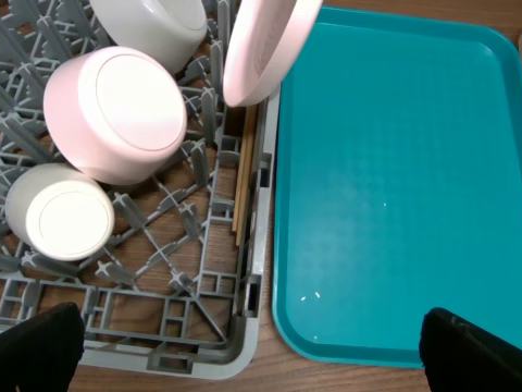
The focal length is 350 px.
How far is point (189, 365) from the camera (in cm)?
23.4
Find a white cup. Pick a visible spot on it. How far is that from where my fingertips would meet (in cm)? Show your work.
Where the fingertips would meet: at (249, 322), depth ~ 9.5 cm
White cup: at (60, 211), depth ~ 23.6 cm
Forward = object depth - fingertip depth = 23.6 - 9.5 = 14.1 cm
Right of the fingertips ~ -12.8 cm
Down from the fingertips ~ -2.4 cm
Straight-line distance = sqrt(forward**2 + right**2 + down**2) = sqrt(14.1**2 + (-12.8)**2 + (-2.4)**2) = 19.2 cm
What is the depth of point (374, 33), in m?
0.454
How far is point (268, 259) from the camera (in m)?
0.349
